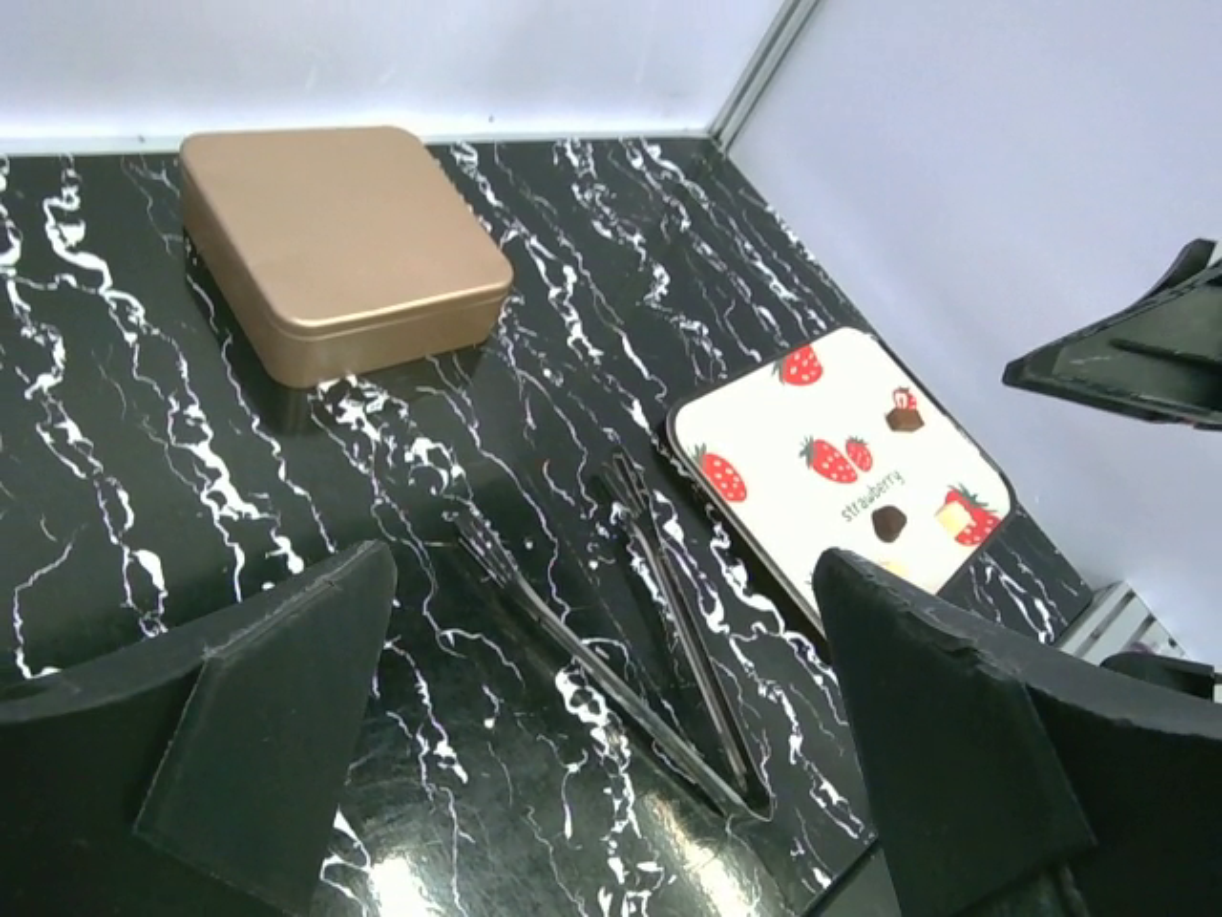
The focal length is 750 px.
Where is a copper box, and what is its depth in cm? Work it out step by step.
Location: (346, 253)
Edges: (211, 271), (467, 205)
Span in the image = √((467 - 211)² + (271 - 205)²) = 264 px
Real span ≈ 19.1 cm
Depth = focal length · real span / span in the image = 750 · 19.1 / 264 = 54.3 cm
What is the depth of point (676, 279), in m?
0.76
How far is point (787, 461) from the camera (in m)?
0.67
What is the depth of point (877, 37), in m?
0.82
